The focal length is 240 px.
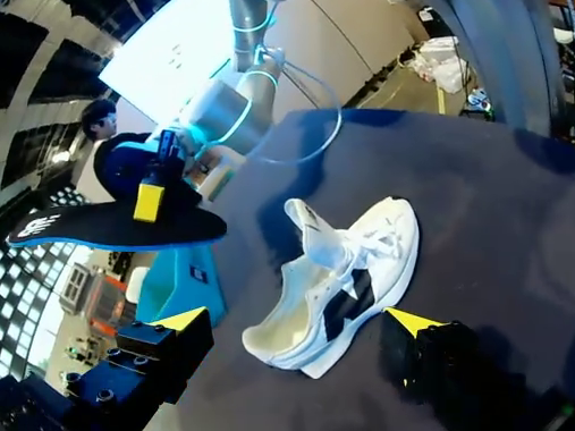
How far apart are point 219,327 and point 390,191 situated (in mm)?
484

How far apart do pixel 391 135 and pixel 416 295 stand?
351 mm

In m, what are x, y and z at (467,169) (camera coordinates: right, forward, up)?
(0.281, 0.294, 0.074)

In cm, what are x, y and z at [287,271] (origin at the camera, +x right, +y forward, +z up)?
(0.0, 29.1, -6.9)

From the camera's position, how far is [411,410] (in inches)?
6.95

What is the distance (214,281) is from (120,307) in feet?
9.377

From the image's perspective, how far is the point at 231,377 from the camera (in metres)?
0.397

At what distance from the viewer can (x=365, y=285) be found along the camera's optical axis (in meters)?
0.266

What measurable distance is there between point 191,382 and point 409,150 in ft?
2.425

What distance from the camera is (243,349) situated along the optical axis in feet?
1.383

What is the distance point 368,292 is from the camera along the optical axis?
26.5 centimetres

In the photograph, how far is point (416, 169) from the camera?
37.3 cm

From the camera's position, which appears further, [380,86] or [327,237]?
[380,86]

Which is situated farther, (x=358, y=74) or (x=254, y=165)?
(x=358, y=74)

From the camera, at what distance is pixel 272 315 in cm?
30.1

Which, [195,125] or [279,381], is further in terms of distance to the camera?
[195,125]

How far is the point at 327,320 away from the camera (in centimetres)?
25.2
